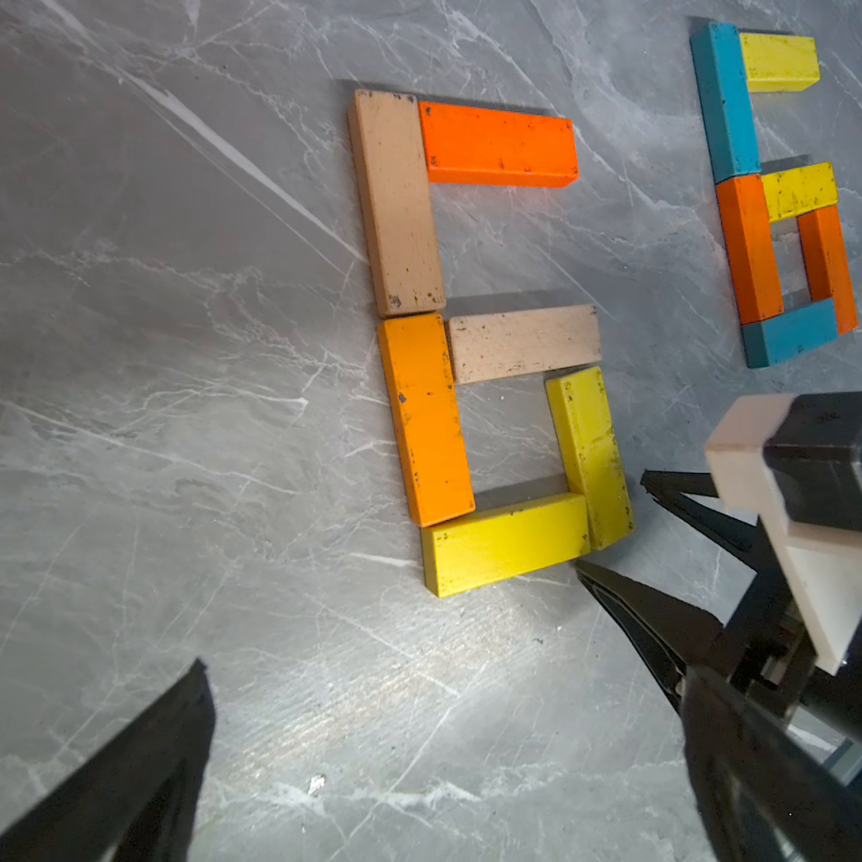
Prompt: how much left or right till im lined up with the yellow side block at (493,546)
Response: Right 1.9 cm

Prompt: how much left or right till im lined up with the orange block at (484,148)
Response: Right 1.5 cm

Prompt: how much left or right till im lined up with the short-looking yellow block at (781,58)
Response: Right 23.1 cm

Prompt: How far forward along the gripper's pointing direction does the orange block at (484,148) sit relative to the gripper's fingertips?
Response: 20.0 cm

